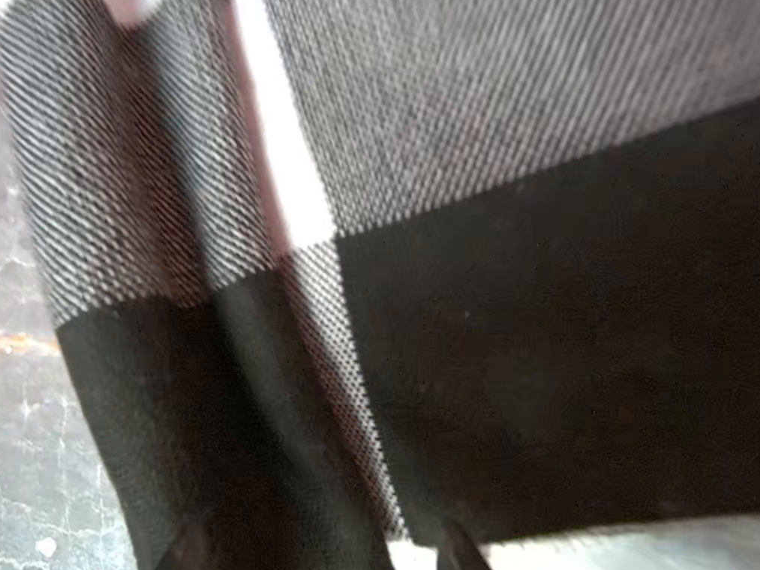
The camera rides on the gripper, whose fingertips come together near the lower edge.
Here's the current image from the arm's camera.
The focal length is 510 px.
To be level with the checkered cloth at 147,219, the gripper must still advance 2.5 in.
The checkered cloth at 147,219 lies to the gripper's left.
In the camera picture, the vertical way to aim at the checkered cloth at 147,219 is up.
